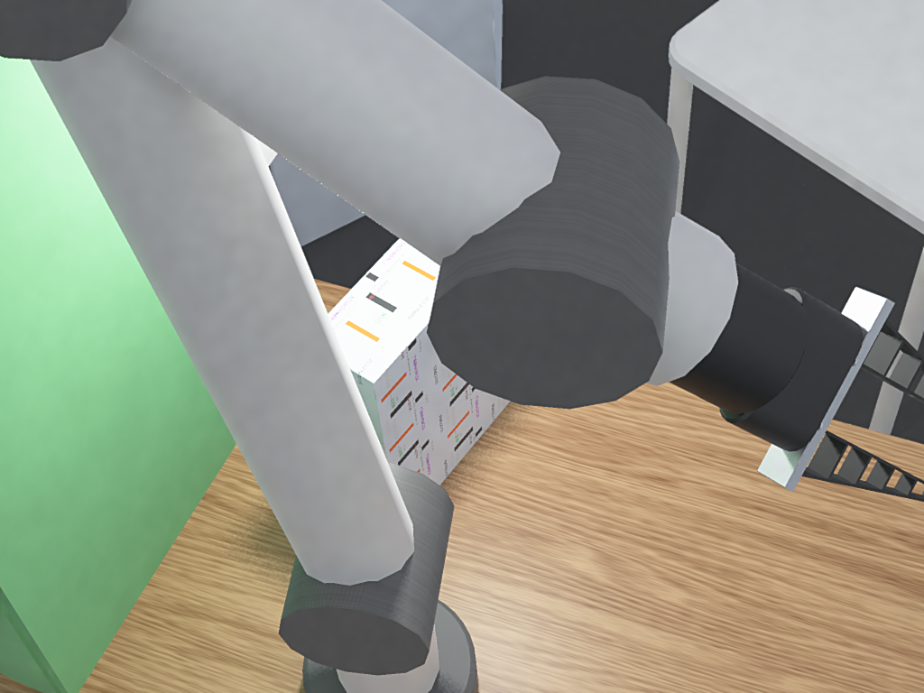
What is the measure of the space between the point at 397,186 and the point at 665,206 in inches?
4.54

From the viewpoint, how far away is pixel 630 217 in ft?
1.977

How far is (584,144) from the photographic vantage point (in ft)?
2.012

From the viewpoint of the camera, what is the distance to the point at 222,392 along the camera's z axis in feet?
2.516

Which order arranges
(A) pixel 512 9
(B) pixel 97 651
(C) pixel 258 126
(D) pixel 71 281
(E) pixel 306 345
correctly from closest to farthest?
(C) pixel 258 126 < (E) pixel 306 345 < (D) pixel 71 281 < (B) pixel 97 651 < (A) pixel 512 9

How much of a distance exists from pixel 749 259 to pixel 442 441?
1.162 meters

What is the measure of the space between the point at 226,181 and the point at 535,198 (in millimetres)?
143

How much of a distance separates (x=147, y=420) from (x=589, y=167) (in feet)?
1.870

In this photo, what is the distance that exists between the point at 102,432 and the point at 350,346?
0.581ft

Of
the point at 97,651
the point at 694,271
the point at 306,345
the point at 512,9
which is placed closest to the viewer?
the point at 694,271

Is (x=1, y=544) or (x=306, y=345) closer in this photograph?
(x=306, y=345)

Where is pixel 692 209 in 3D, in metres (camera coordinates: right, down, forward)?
(0.345, -0.205, 2.298)

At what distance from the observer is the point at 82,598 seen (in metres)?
1.087

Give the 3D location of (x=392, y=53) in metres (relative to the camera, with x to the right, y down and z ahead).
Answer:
(-0.026, -0.110, 0.578)

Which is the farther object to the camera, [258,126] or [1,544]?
[1,544]

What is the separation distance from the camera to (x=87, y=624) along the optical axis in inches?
43.61

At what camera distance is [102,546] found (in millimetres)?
1090

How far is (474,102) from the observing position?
59.4 centimetres

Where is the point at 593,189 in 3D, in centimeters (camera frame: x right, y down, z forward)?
(5.1, -6.1, 60.2)

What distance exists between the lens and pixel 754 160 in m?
2.350

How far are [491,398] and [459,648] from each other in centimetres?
21.6

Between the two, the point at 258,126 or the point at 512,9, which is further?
the point at 512,9

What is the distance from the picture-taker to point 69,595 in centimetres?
106.8
